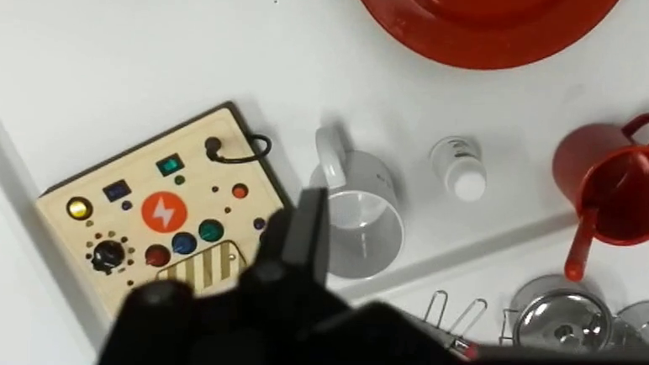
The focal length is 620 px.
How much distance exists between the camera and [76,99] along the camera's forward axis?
1.838 ft

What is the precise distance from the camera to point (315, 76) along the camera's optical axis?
1.793 feet

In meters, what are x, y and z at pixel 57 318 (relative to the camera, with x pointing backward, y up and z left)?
(-0.644, -0.132, 0.261)

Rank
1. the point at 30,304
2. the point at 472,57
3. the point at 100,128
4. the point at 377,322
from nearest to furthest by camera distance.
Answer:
the point at 377,322
the point at 472,57
the point at 100,128
the point at 30,304

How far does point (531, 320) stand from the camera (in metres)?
0.58

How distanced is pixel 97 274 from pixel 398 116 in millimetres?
314

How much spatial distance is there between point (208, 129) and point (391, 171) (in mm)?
170

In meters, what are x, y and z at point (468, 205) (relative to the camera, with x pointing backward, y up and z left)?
(-0.588, -0.022, -0.139)

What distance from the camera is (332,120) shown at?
1.838 feet

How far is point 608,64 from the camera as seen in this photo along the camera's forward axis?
0.53 m

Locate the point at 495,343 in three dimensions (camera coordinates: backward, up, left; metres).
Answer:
(-0.640, -0.167, -0.178)

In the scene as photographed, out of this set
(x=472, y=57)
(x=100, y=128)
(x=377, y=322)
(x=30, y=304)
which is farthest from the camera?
(x=30, y=304)

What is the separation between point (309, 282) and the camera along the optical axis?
116mm

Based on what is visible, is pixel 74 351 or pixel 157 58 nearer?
pixel 157 58

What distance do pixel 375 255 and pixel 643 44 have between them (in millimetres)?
307

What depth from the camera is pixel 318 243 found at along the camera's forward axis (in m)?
0.13

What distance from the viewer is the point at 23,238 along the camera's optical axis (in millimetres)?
589

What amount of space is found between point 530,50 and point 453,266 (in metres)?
0.22

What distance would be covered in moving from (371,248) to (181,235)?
0.17 m

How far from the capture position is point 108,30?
0.54 m

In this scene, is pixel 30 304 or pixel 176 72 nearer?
pixel 176 72

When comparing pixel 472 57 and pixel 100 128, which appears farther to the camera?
pixel 100 128

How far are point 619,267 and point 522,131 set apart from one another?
18.1 centimetres
